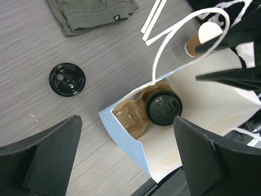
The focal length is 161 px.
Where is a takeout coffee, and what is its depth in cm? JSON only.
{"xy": [164, 107], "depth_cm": 38.6}
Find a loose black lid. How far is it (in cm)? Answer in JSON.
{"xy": [67, 79], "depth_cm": 42.7}
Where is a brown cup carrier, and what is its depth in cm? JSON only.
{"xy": [129, 118], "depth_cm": 46.5}
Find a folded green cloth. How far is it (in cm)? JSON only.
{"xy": [94, 12], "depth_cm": 43.8}
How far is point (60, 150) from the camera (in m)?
0.103
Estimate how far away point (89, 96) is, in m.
0.446
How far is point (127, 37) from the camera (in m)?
0.491
